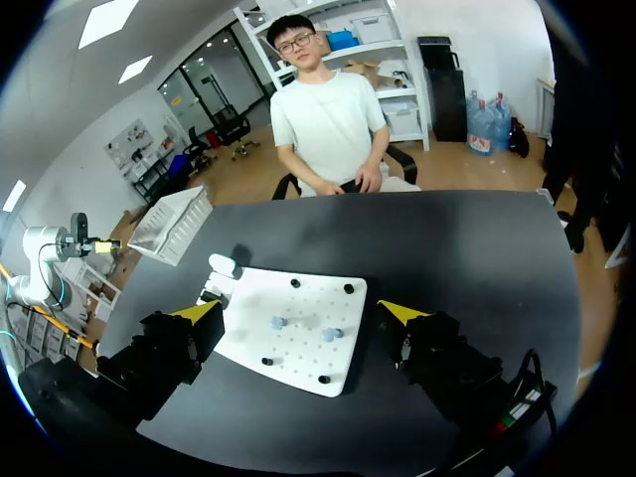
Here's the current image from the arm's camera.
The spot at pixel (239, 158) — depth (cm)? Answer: Maybe 304.3 centimetres.
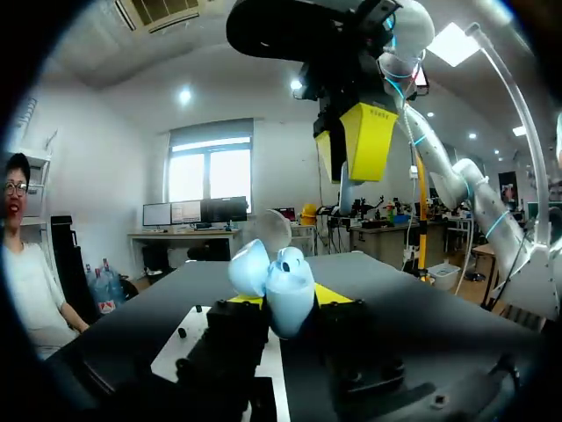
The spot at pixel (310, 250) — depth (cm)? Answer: Maybe 257.0 centimetres.
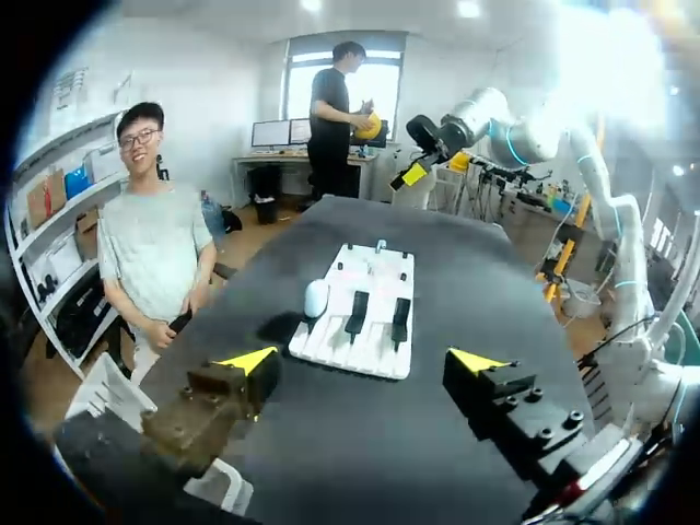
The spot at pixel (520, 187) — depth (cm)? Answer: Maybe 153.5 centimetres.
